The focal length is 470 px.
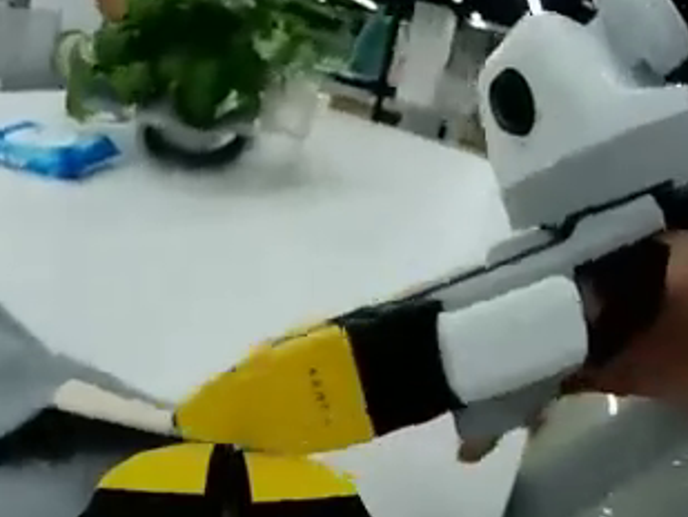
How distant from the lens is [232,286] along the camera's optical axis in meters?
0.373

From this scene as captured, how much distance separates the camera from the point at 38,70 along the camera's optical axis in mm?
1948

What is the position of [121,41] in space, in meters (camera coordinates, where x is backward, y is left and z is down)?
(-0.526, 0.279, -0.291)

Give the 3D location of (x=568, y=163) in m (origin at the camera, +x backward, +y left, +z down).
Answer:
(-0.136, -0.073, -0.028)

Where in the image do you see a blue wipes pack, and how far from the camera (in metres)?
(47,148), 0.471 metres

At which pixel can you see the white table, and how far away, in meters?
(156,266), 0.367 meters

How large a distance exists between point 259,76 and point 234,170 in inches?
6.67

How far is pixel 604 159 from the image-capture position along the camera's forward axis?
0.125 meters

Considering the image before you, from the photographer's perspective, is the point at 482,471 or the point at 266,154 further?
the point at 266,154

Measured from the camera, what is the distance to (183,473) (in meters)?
0.084

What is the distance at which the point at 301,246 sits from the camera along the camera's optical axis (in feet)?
1.596

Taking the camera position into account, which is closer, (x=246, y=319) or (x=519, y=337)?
(x=519, y=337)

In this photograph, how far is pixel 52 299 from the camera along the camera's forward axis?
280mm

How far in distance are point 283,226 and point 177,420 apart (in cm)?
42.3

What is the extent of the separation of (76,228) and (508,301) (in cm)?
40.0

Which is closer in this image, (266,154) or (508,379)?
(508,379)

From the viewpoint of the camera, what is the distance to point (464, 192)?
3.178 ft

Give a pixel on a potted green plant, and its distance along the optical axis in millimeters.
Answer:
(197,61), 521 millimeters

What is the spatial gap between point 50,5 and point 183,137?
11.882 feet

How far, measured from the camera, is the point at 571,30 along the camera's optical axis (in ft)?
0.432
